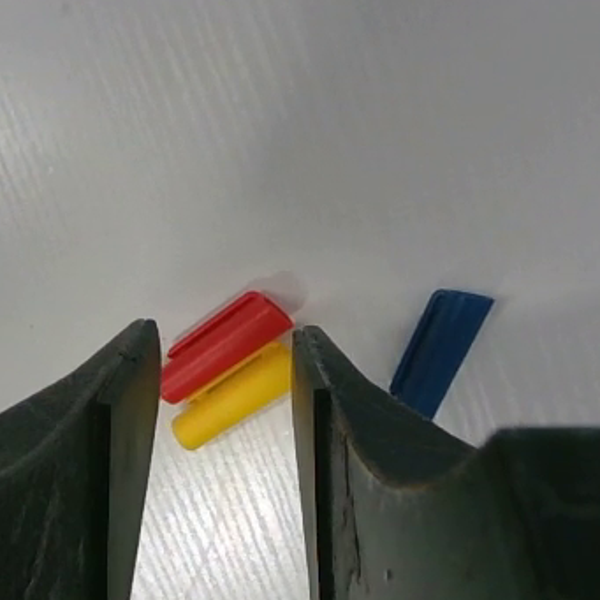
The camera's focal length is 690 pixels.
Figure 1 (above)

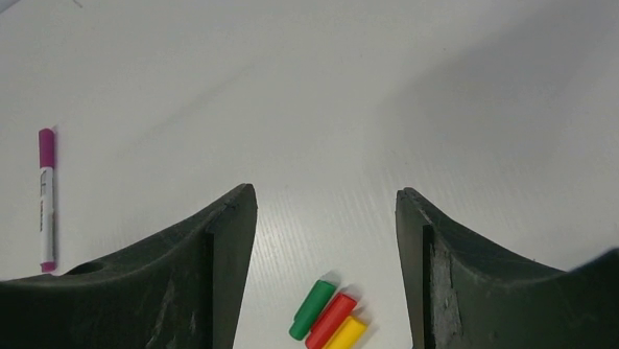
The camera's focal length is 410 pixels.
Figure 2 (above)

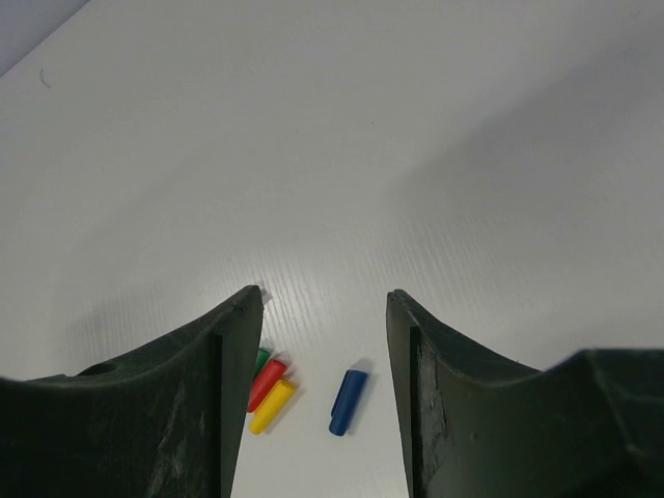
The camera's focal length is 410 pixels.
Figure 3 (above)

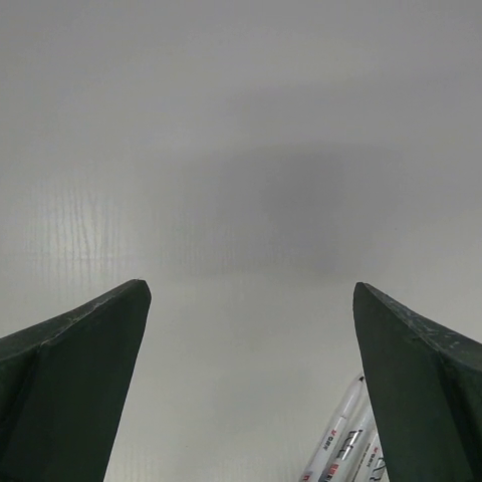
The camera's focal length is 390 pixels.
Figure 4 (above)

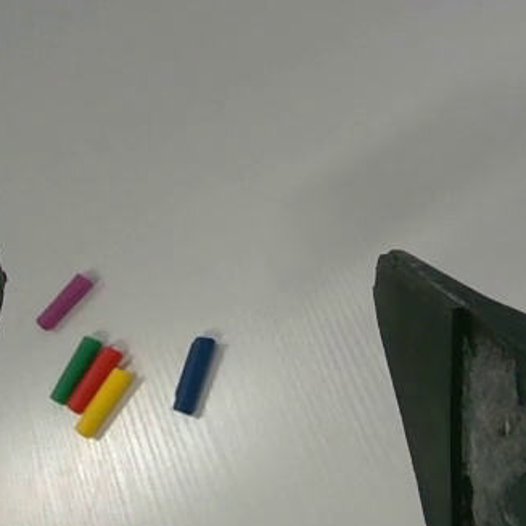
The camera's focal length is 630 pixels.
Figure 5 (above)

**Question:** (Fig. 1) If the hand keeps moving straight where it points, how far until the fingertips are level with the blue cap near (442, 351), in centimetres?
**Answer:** 1.3 centimetres

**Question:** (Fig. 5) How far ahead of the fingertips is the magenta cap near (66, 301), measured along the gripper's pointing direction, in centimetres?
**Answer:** 11.3 centimetres

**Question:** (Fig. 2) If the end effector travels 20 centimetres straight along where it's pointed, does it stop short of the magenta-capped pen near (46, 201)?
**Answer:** no

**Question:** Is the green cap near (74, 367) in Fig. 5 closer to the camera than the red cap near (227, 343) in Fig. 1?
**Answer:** no

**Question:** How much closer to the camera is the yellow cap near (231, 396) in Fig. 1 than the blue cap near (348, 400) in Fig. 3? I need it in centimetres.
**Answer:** 5.9 centimetres

